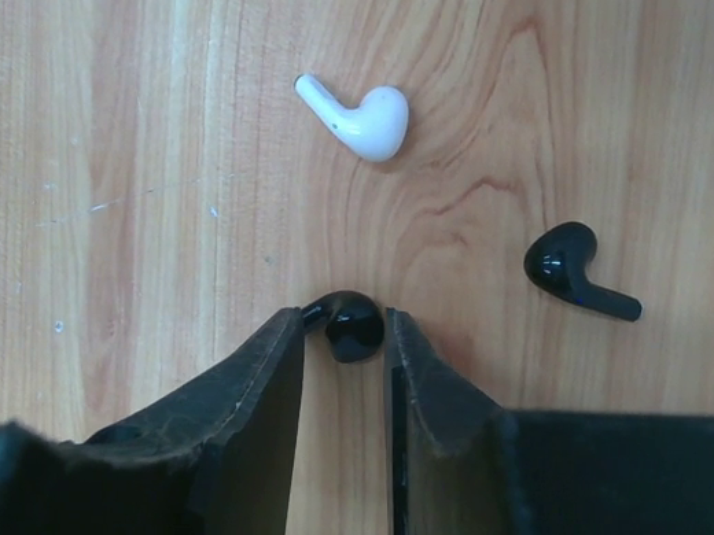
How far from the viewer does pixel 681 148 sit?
144 mm

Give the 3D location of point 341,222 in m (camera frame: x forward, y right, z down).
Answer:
(0.156, -0.004, -0.012)

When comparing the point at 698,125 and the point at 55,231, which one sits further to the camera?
the point at 55,231

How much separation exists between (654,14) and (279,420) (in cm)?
13.0

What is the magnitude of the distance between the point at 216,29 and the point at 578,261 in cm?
11.1

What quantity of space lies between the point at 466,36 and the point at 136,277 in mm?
109

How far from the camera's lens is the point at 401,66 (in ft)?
0.49

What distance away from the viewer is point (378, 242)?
15.5 cm

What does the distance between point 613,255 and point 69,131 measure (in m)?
0.15

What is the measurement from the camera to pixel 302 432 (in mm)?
161

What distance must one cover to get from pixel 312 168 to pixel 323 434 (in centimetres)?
7.2

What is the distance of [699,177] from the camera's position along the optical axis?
0.14m

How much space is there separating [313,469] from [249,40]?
117 mm

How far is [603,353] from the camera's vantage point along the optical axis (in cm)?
15.0

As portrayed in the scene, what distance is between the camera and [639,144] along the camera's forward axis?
145 millimetres

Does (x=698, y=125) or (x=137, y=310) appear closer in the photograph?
(x=698, y=125)

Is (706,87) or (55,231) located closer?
(706,87)

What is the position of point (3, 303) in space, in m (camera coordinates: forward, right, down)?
(0.170, -0.102, 0.010)

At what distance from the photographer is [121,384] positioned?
0.547 ft

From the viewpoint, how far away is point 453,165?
15.1 cm

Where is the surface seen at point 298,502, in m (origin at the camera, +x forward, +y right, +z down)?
(0.163, -0.016, 0.065)
